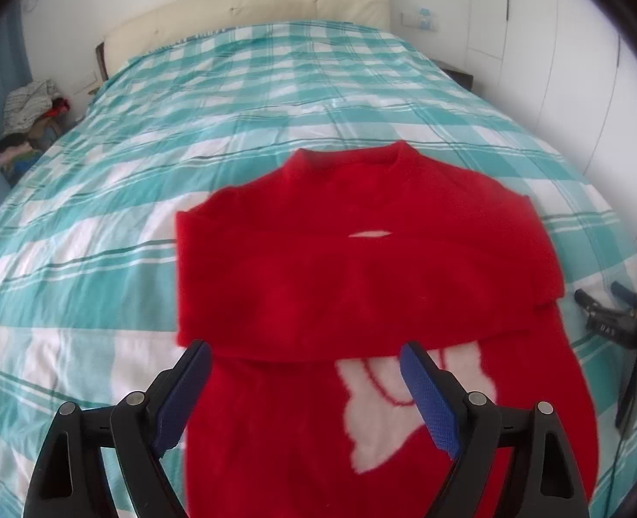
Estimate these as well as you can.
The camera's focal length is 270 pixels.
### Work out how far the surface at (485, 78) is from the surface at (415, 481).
197.9 cm.

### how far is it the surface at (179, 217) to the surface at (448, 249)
27.6 cm.

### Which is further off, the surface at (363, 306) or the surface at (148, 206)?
The surface at (148, 206).

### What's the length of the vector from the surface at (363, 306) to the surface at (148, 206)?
29.0 cm.

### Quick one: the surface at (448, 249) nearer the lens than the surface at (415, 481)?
No.

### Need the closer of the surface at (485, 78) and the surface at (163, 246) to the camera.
The surface at (163, 246).

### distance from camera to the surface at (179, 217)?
25.8 cm.

